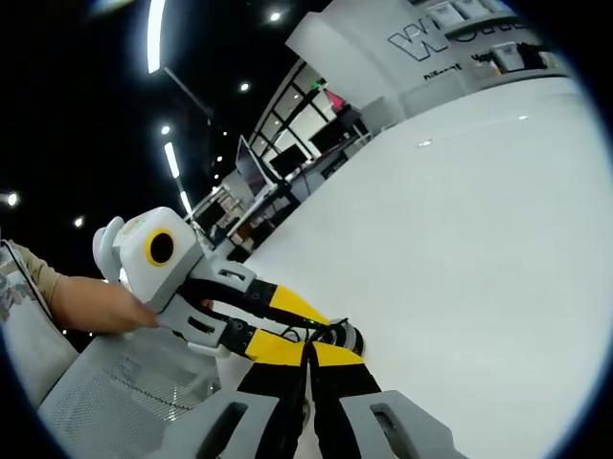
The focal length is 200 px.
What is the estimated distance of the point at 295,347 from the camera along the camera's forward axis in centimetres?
9.4

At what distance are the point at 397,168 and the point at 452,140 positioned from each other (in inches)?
5.47

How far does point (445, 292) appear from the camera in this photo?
0.380 feet

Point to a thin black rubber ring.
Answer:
(338, 335)

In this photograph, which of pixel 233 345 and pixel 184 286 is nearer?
pixel 233 345

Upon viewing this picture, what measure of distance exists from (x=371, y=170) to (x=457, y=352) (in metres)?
0.474

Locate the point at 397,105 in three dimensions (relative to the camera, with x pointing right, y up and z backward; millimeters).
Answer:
(915, 1425, -1608)

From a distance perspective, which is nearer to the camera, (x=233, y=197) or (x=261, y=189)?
(x=261, y=189)

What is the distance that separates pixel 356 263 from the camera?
22.1cm

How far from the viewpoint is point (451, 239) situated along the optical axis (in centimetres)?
14.5

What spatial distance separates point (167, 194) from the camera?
323.1 cm

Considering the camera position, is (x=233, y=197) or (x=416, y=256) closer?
(x=416, y=256)

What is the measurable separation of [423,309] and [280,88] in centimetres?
374.6

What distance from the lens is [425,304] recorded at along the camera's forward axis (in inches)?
4.80

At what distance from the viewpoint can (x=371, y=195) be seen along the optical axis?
347 mm

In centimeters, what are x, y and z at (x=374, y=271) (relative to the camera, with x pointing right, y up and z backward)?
(6.5, -2.9, -19.0)

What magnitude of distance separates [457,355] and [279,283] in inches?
10.78

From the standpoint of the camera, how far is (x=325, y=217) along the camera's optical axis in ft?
1.390
